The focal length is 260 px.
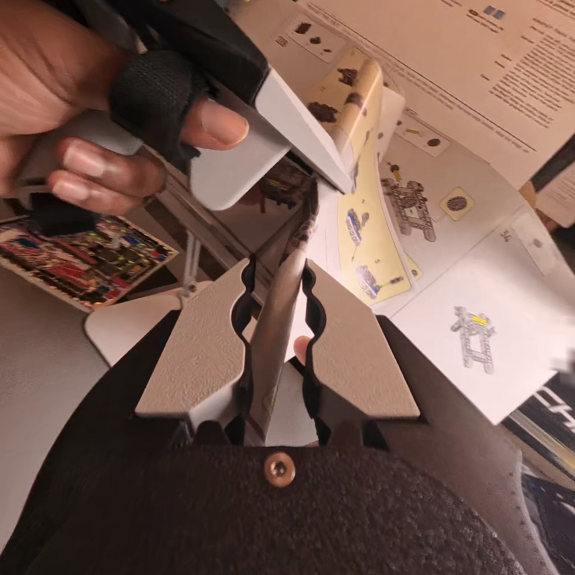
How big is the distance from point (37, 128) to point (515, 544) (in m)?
0.180

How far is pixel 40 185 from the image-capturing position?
0.402 ft

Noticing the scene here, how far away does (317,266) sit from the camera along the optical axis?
0.404 ft

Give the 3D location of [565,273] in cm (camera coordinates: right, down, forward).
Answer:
(22.8, -1.2, 22.3)

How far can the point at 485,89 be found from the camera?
9.35 inches

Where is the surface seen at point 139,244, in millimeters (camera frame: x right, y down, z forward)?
(-244, -71, 427)

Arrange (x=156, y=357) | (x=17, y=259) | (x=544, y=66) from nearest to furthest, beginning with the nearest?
(x=156, y=357) → (x=544, y=66) → (x=17, y=259)

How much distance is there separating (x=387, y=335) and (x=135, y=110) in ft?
0.384

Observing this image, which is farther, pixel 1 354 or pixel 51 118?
pixel 1 354

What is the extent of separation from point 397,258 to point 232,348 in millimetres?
176

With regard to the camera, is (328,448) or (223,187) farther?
(223,187)

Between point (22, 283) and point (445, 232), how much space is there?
41.8 cm

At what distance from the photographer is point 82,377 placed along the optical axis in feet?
0.815

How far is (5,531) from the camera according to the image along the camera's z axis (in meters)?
0.165

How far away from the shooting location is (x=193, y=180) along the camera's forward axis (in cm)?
11.5

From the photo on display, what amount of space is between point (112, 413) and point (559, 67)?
0.402 metres

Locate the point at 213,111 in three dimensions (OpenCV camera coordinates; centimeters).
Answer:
(-2.7, -6.5, 9.6)

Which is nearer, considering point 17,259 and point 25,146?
point 25,146

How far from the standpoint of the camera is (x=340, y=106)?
220 mm

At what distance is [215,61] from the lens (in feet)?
0.289

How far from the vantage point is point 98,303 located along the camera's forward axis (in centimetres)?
31.1

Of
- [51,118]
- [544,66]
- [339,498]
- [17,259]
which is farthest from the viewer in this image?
[17,259]

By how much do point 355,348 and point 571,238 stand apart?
4.938 metres
